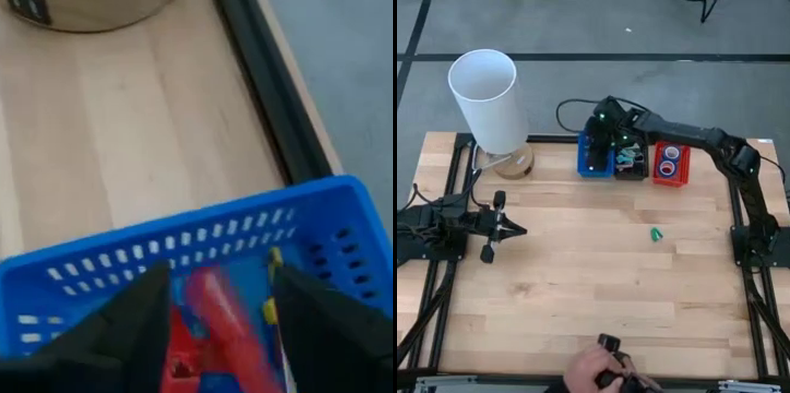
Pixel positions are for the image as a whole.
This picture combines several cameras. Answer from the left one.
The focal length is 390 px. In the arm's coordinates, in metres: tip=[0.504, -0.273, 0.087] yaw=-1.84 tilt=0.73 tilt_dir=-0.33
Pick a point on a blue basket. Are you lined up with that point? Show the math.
Blue basket: at (168, 251)
Going straight down, the gripper lands at: (202, 314)
Error right in the image ≈ -0.016 m
Error up in the image ≈ 0.025 m
Image right, in the arm's axes = (cos(yaw), sin(yaw)) = (cos(-1.84), sin(-1.84)) = (-0.266, -0.964)
Image up, in the arm's axes = (-sin(yaw), cos(yaw)) = (0.964, -0.266)
Move = error right * image right + error up * image up = -0.016 * (-0.266, -0.964) + 0.025 * (0.964, -0.266) = (0.028, 0.009) m
New position = tip + move = (0.504, -0.273) + (0.028, 0.009) = (0.532, -0.264) m
Distance to move = sqrt(0.028^2 + 0.009^2) = 0.029 m
Lined up (within 0.02 m)? 0.029 >= 0.02, so no
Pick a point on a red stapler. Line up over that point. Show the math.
Red stapler: at (227, 340)
Going straight down, the gripper lands at: (202, 314)
Error right in the image ≈ 0.012 m
Error up in the image ≈ -0.011 m
Image right, in the arm's axes = (cos(yaw), sin(yaw)) = (cos(-1.84), sin(-1.84)) = (-0.266, -0.964)
Image up, in the arm's axes = (-sin(yaw), cos(yaw)) = (0.964, -0.266)
Move = error right * image right + error up * image up = 0.012 * (-0.266, -0.964) + (-0.011) * (0.964, -0.266) = (-0.014, -0.009) m
New position = tip + move = (0.504, -0.273) + (-0.014, -0.009) = (0.490, -0.282) m
Distance to move = sqrt((-0.014)^2 + (-0.009)^2) = 0.017 m
Already lined up (within 0.02 m)? 0.017 < 0.02, so yes
